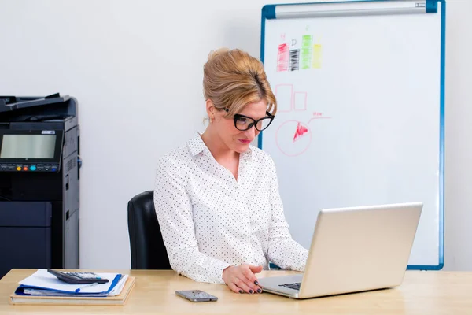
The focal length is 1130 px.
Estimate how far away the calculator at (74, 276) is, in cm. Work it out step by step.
Edges: (52, 274), (108, 279)
True size across the line of sight ≈ 14.0 cm
Apparent size = √((108 − 52)² + (279 − 274)²) = 56 px
Distance from the camera = focal length × true size / apparent size = 1130 × 14.0 / 56 = 282.5 cm
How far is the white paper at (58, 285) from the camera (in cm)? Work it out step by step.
Edges: (23, 279), (116, 284)
True size across the line of sight ≈ 22.7 cm
Apparent size = √((116 − 23)² + (284 − 279)²) = 93 px
Distance from the camera = focal length × true size / apparent size = 1130 × 22.7 / 93 = 275.8 cm
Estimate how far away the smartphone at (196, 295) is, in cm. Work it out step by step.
Edges: (178, 296), (214, 296)
True size across the line of sight ≈ 8.9 cm
Apparent size = 214 − 178 = 36 px
Distance from the camera = focal length × true size / apparent size = 1130 × 8.9 / 36 = 279.4 cm
